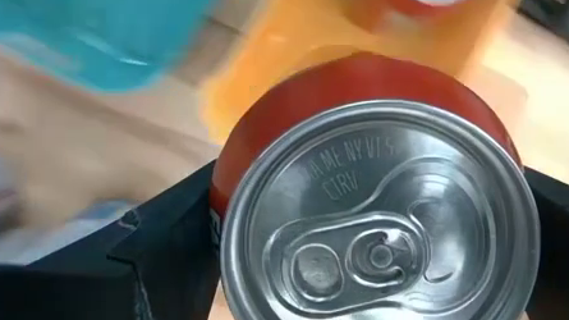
**Question:** What depth would a depth sensor at the camera report for the red soda can at pixel <368, 220>?
Options: 1.8 cm | 3.7 cm | 7.2 cm | 0.9 cm
**Answer:** 7.2 cm

